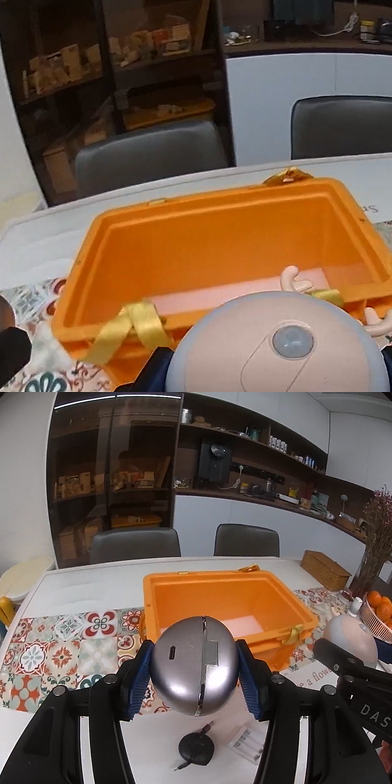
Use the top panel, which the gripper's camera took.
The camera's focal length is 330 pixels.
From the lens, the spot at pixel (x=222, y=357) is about 8.6 centimetres away.
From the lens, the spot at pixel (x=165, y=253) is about 41.2 centimetres away.
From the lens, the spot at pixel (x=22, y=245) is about 70.1 centimetres away.
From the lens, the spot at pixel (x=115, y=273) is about 38.0 centimetres away.
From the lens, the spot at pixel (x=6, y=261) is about 65.5 centimetres away.
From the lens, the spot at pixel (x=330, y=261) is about 37.9 centimetres away.
